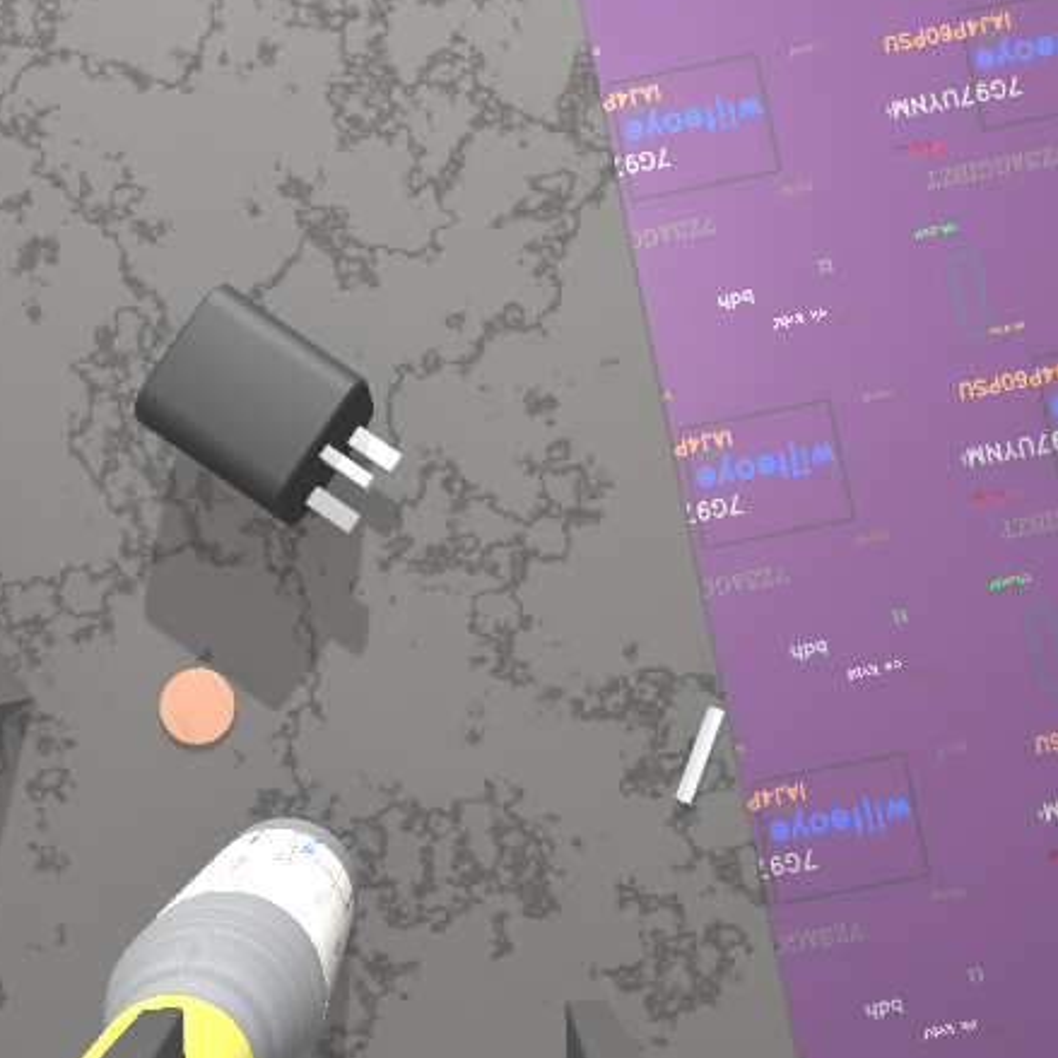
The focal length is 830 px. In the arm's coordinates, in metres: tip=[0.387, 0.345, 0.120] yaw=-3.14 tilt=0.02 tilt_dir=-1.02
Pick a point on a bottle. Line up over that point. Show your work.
Bottle: pixel (234, 996)
Where the gripper would land: (407, 835)
Offset right in the image: about -0.028 m
Offset up in the image: about -0.005 m
Image right, in the arm's axes = (cos(yaw), sin(yaw)) = (cos(-3.14), sin(-3.14)) = (-1.000, -0.002)
Image up, in the arm's axes = (-sin(yaw), cos(yaw)) = (0.002, -1.000)
Move = offset right * image right + offset up * image up = -0.028 * (-1.000, -0.002) + (-0.005) * (0.002, -1.000) = (0.028, 0.005) m
New position = tip + move = (0.387, 0.345) + (0.028, 0.005) = (0.415, 0.350) m
Length of the move = sqrt(0.028^2 + 0.005^2) = 0.028 m
Lined up to begin with (within 0.02 m)? 0.028 >= 0.02, so no
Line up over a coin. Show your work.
Coin: pixel (198, 707)
Where the gripper would land: (407, 835)
Offset right in the image: about -0.064 m
Offset up in the image: about 0.041 m
Image right, in the arm's axes = (cos(yaw), sin(yaw)) = (cos(-3.14), sin(-3.14)) = (-1.000, -0.002)
Image up, in the arm's axes = (-sin(yaw), cos(yaw)) = (0.002, -1.000)
Move = offset right * image right + offset up * image up = -0.064 * (-1.000, -0.002) + 0.041 * (0.002, -1.000) = (0.064, -0.041) m
New position = tip + move = (0.387, 0.345) + (0.064, -0.041) = (0.451, 0.304) m
Length of the move = sqrt(0.064^2 + (-0.041)^2) = 0.076 m
Lined up to begin with (within 0.02 m)? 0.076 >= 0.02, so no
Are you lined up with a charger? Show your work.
Charger: pixel (263, 410)
Where the gripper would land: (407, 835)
Offset right in the image: about -0.034 m
Offset up in the image: about 0.123 m
Image right, in the arm's axes = (cos(yaw), sin(yaw)) = (cos(-3.14), sin(-3.14)) = (-1.000, -0.002)
Image up, in the arm's axes = (-sin(yaw), cos(yaw)) = (0.002, -1.000)
Move = offset right * image right + offset up * image up = -0.034 * (-1.000, -0.002) + 0.123 * (0.002, -1.000) = (0.034, -0.123) m
New position = tip + move = (0.387, 0.345) + (0.034, -0.123) = (0.421, 0.222) m
Length of the move = sqrt(0.034^2 + (-0.123)^2) = 0.128 m
Lined up (within 0.02 m)? 0.128 >= 0.02, so no
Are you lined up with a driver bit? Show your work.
Driver bit: pixel (700, 755)
Where the gripper would land: (407, 835)
Offset right in the image: about 0.090 m
Offset up in the image: about 0.024 m
Image right, in the arm's axes = (cos(yaw), sin(yaw)) = (cos(-3.14), sin(-3.14)) = (-1.000, -0.002)
Image up, in the arm's axes = (-sin(yaw), cos(yaw)) = (0.002, -1.000)
Move = offset right * image right + offset up * image up = 0.090 * (-1.000, -0.002) + 0.024 * (0.002, -1.000) = (-0.090, -0.024) m
New position = tip + move = (0.387, 0.345) + (-0.090, -0.024) = (0.297, 0.321) m
Length of the move = sqrt((-0.090)^2 + (-0.024)^2) = 0.093 m
Lined up (within 0.02 m)? 0.093 >= 0.02, so no
